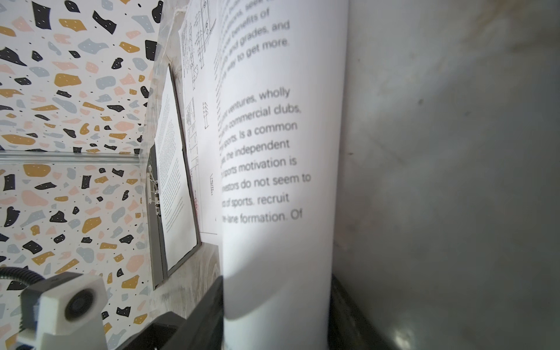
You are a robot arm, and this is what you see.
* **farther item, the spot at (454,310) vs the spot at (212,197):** spot at (212,197)
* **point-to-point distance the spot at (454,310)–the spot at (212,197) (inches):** 7.7
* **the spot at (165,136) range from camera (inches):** 15.6
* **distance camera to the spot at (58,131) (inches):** 25.7
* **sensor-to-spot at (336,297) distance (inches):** 3.1
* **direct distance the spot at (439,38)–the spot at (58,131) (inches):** 38.6
